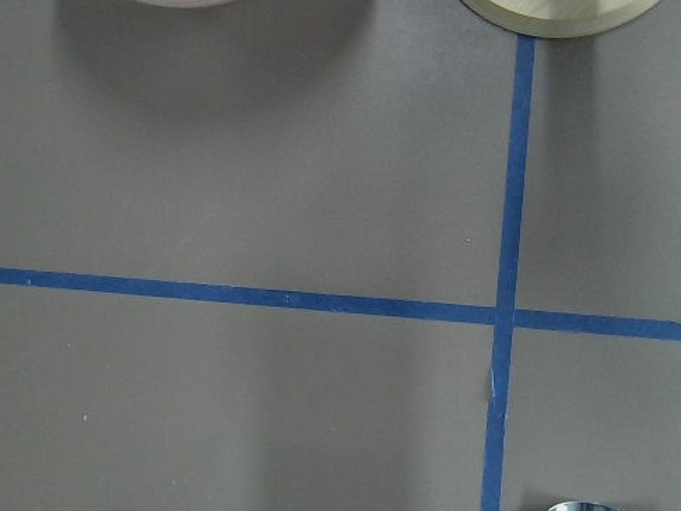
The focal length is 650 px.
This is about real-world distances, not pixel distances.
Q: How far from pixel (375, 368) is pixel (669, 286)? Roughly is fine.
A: 16 cm
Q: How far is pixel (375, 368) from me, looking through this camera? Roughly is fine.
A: 36 cm
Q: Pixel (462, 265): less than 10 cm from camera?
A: No
